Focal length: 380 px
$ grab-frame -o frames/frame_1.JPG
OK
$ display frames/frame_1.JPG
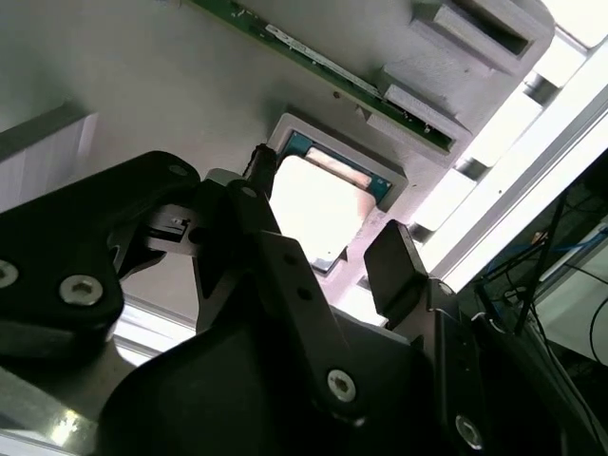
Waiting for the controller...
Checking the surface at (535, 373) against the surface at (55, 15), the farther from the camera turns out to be the surface at (55, 15).
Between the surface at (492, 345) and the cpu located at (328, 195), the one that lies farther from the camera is the cpu located at (328, 195).
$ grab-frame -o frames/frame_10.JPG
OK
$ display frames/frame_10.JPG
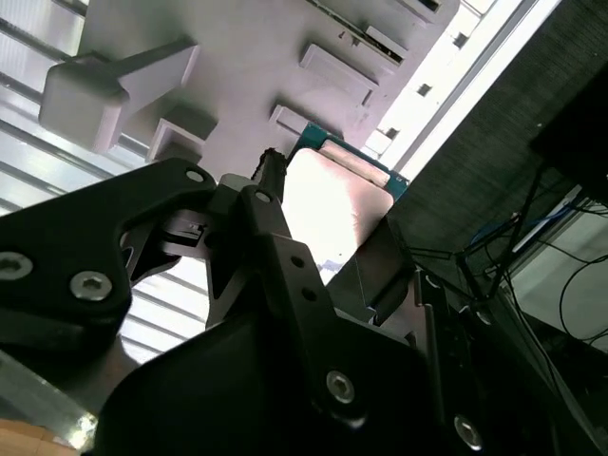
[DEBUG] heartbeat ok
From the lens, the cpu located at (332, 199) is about 14.6 cm away.
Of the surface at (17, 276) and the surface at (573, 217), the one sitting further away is the surface at (573, 217).
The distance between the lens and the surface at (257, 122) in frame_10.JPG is 29.4 cm.
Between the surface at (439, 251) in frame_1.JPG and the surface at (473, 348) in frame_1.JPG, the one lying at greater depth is the surface at (439, 251) in frame_1.JPG.
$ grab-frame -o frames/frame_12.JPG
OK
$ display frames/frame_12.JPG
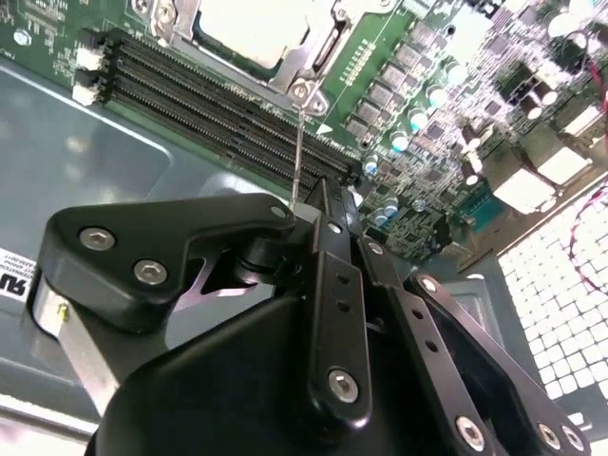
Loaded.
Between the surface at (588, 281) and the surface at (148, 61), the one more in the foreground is the surface at (588, 281).
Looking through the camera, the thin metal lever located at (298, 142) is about 20.5 cm away.
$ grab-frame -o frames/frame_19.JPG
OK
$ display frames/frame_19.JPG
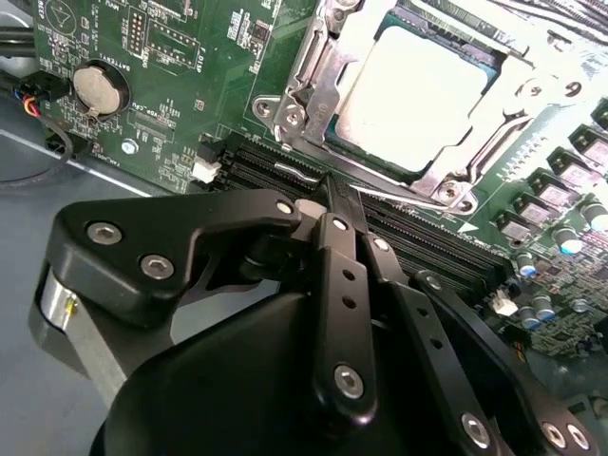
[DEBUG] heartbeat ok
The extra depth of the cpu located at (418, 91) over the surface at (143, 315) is 5.8 cm.
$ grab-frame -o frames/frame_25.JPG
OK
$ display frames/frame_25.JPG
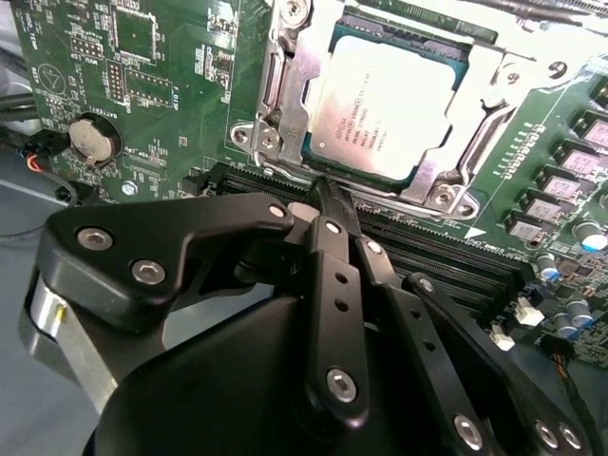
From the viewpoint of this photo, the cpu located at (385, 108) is 12.6 cm away.
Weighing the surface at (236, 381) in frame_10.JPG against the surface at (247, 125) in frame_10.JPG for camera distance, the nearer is the surface at (236, 381) in frame_10.JPG.
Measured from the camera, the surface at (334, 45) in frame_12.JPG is 17.0 cm away.
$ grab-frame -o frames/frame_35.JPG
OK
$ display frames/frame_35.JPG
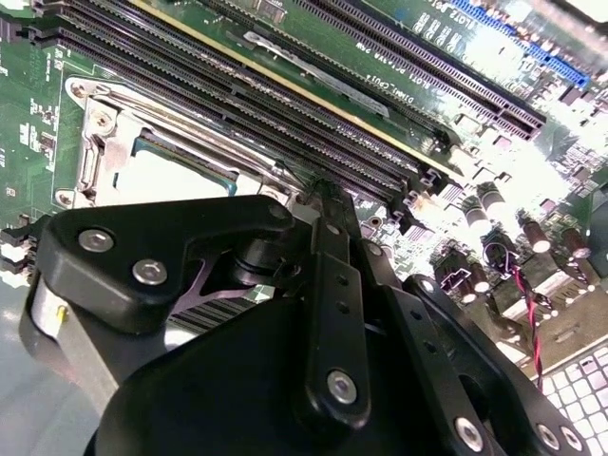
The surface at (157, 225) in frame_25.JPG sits 8.4 cm from the camera.
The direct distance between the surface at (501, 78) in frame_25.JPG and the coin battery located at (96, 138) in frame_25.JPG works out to 15.8 cm.
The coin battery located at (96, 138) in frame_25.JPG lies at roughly 16.2 cm from the camera.
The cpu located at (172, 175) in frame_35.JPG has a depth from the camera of 14.9 cm.
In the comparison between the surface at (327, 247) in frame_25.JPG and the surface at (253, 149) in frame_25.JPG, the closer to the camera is the surface at (327, 247) in frame_25.JPG.
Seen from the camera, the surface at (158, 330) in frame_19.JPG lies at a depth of 7.5 cm.
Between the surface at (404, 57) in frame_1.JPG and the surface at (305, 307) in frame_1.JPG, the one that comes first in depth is the surface at (305, 307) in frame_1.JPG.
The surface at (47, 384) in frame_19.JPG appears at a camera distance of 11.7 cm.
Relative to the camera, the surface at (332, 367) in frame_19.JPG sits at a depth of 6.6 cm.
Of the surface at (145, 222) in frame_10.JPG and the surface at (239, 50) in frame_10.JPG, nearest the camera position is the surface at (145, 222) in frame_10.JPG.
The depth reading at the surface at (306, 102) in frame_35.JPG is 12.9 cm.
